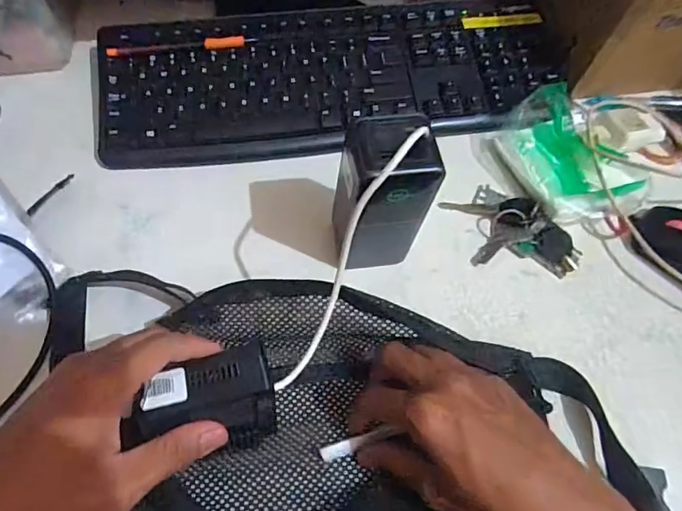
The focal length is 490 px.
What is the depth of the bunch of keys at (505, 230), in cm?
41.2
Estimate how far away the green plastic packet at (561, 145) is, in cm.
42.4
